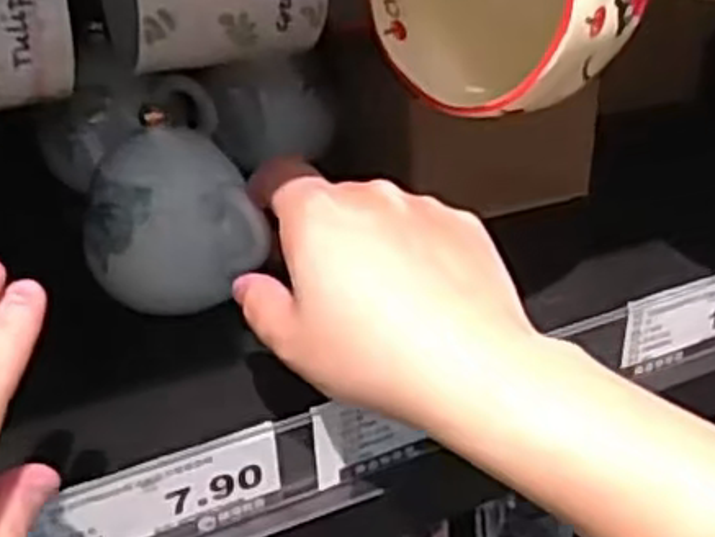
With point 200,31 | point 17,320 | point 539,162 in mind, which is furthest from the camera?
point 539,162

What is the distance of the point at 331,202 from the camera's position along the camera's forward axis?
361 millimetres

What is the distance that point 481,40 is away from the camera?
1.392 ft

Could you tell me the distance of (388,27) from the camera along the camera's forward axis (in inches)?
16.13

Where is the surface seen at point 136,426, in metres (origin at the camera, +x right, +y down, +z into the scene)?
(-0.091, 0.065, 0.430)

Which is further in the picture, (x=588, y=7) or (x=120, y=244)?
(x=120, y=244)

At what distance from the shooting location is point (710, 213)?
2.139 ft

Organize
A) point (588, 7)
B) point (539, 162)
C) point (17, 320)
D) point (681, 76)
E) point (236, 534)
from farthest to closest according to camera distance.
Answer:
1. point (681, 76)
2. point (539, 162)
3. point (236, 534)
4. point (588, 7)
5. point (17, 320)

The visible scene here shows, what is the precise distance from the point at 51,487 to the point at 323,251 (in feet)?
0.378

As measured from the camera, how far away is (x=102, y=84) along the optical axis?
548 mm

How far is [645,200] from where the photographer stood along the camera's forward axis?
668mm

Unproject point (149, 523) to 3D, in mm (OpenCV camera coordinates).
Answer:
(-74, 90, 366)

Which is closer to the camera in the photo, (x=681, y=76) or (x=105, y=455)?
(x=105, y=455)

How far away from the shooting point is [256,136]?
0.553 metres

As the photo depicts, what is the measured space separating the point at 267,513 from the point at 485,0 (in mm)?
218

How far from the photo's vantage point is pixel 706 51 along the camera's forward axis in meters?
0.634

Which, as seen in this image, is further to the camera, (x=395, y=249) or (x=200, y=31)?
(x=200, y=31)

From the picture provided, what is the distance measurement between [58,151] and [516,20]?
260 millimetres

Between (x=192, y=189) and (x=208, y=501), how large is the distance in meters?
0.146

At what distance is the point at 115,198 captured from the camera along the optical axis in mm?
456

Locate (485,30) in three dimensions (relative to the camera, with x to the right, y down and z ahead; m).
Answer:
(0.051, -0.095, 0.424)

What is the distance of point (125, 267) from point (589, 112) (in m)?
0.244

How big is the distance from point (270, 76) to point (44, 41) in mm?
167
